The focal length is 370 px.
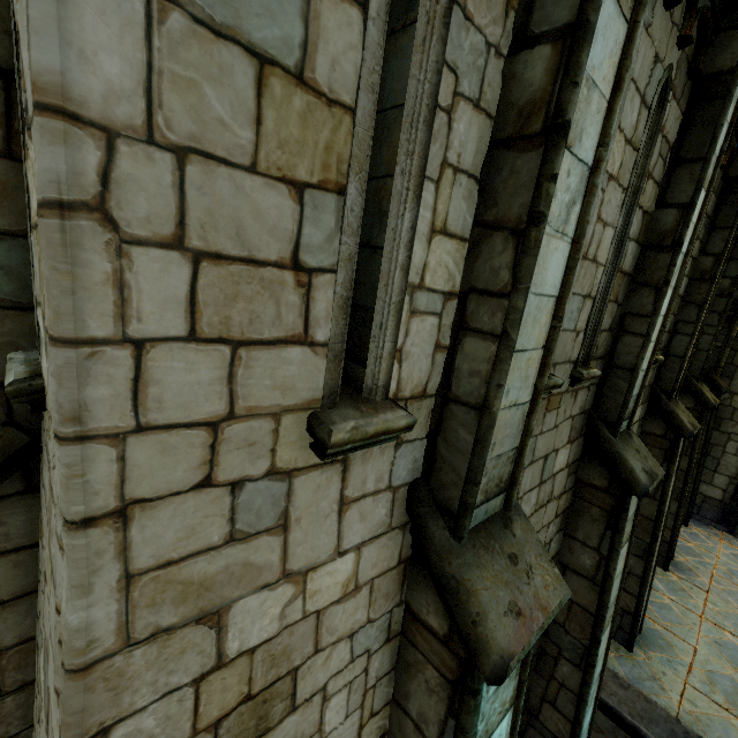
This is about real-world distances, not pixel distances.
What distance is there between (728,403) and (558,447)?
11.8 m

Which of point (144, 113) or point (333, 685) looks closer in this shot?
point (144, 113)

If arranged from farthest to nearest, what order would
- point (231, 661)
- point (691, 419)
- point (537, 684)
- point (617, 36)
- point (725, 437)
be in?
point (725, 437), point (691, 419), point (537, 684), point (617, 36), point (231, 661)

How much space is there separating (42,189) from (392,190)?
3.64ft

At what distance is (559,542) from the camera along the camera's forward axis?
4.43m

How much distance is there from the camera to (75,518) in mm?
1021

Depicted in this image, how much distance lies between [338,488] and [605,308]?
10.6 ft

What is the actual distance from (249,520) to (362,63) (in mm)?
1650

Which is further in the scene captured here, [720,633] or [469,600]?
[720,633]

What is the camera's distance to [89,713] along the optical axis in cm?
117

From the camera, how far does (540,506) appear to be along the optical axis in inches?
145

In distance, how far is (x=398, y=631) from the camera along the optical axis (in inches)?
92.1

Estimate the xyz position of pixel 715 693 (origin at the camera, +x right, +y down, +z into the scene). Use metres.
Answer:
(5.90, 5.53, 6.29)

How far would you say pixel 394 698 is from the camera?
2.42 m

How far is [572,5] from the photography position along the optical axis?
1.46 metres

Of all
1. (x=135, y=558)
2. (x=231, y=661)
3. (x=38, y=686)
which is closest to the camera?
(x=135, y=558)

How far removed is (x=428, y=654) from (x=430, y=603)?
1.08ft

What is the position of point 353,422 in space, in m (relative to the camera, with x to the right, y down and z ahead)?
(-0.06, 0.22, 1.49)

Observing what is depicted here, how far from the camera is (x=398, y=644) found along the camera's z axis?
2371mm

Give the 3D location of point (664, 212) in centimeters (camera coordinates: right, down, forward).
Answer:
(289, -153, 361)

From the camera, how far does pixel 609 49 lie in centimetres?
167

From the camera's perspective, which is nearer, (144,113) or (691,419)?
(144,113)

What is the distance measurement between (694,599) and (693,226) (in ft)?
29.7
